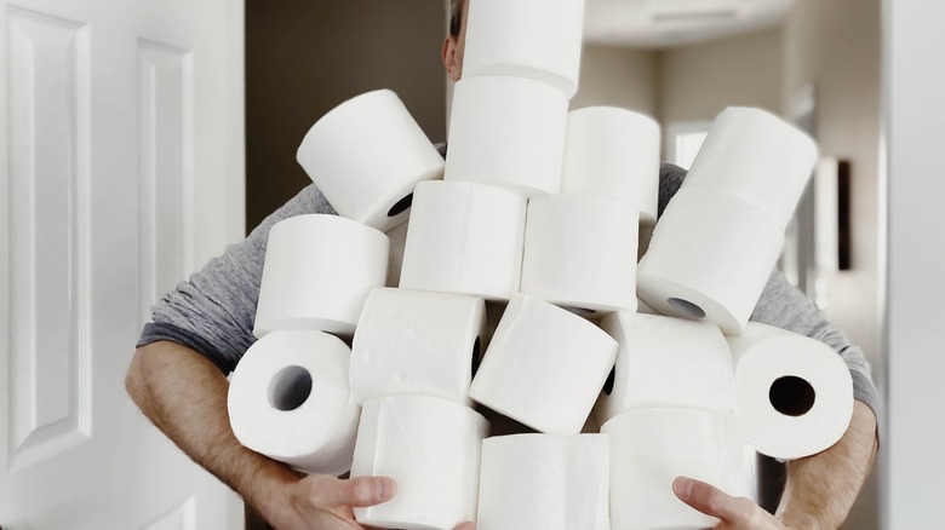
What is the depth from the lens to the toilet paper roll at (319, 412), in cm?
76.0
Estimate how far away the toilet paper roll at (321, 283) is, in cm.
78.3
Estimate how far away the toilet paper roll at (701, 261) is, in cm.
74.5
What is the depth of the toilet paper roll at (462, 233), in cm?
74.4
